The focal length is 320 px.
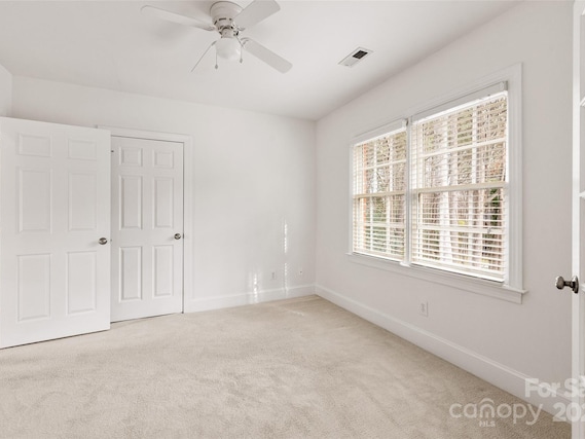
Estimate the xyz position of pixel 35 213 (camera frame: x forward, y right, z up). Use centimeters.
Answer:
(306, -239, 6)

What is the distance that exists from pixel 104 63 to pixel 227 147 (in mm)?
1568

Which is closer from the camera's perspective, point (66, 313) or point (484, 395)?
point (484, 395)

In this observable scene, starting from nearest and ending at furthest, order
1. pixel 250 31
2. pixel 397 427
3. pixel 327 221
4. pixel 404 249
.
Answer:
pixel 397 427 → pixel 250 31 → pixel 404 249 → pixel 327 221

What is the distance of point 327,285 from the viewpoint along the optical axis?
4440mm

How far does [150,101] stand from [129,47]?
43.5 inches

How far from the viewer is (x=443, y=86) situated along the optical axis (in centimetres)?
262

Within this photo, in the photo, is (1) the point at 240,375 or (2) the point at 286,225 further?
(2) the point at 286,225

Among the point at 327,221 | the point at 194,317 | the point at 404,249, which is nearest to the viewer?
the point at 404,249

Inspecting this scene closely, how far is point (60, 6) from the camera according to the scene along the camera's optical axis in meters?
2.18

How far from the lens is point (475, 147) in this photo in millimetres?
2390

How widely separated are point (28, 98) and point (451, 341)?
4.56 meters

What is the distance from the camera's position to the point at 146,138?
3.72 meters

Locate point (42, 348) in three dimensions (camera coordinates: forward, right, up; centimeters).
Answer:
(295, -224, -115)

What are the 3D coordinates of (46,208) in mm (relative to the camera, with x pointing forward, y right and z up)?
(3101, -2320, 107)

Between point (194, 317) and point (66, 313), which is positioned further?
point (194, 317)

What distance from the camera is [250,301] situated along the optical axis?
4286 mm

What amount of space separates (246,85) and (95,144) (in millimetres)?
1650

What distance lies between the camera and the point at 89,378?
239 cm

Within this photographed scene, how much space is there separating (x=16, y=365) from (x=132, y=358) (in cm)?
85

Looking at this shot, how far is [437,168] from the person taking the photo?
272 cm

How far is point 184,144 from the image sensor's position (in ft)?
12.8

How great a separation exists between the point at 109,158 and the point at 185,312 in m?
1.93
